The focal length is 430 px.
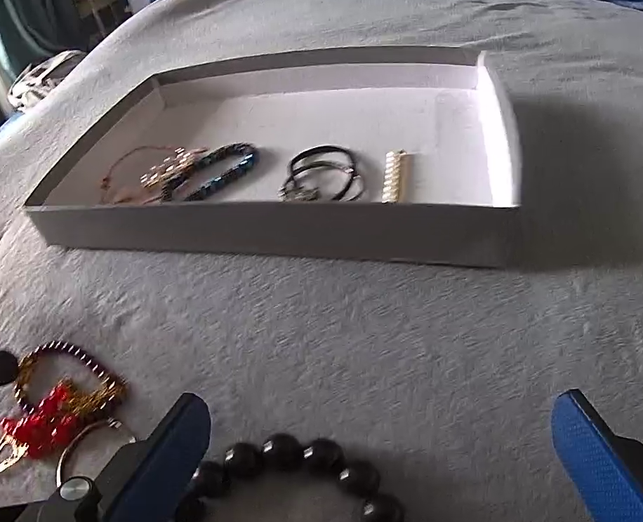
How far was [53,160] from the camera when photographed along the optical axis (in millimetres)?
355

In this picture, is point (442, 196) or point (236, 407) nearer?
point (236, 407)

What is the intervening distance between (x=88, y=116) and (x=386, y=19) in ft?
1.198

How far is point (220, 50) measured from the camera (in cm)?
47.5

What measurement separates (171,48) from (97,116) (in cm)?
19.1

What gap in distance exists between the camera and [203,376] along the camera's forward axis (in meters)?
0.173

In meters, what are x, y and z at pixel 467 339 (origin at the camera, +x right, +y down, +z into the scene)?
(0.058, 0.032, 0.165)

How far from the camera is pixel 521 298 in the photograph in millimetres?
174

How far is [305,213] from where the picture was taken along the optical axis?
0.186 m

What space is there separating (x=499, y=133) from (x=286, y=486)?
0.667 feet

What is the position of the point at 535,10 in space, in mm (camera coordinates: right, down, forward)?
(291, -364, 485)

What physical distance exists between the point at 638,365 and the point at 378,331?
4.44 inches

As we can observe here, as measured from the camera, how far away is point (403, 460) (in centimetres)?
13.6

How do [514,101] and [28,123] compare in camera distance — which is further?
[28,123]

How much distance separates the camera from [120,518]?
6.5 centimetres

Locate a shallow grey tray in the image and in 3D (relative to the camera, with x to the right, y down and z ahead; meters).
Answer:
(277, 241), at (-0.021, -0.009, 0.204)

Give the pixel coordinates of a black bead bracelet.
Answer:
(284, 450)

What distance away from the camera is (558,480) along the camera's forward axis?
0.118m
